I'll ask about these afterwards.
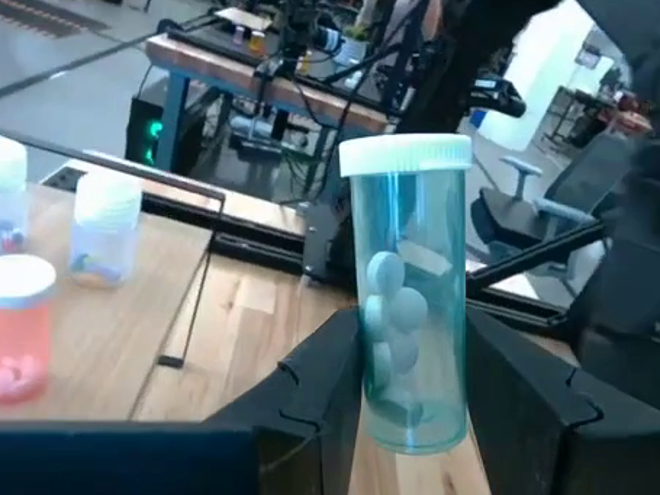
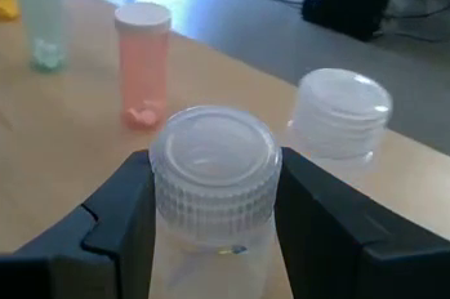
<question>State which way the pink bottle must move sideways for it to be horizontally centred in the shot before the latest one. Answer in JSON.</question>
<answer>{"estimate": "right"}</answer>
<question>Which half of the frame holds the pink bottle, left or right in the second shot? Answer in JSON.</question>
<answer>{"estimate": "left"}</answer>
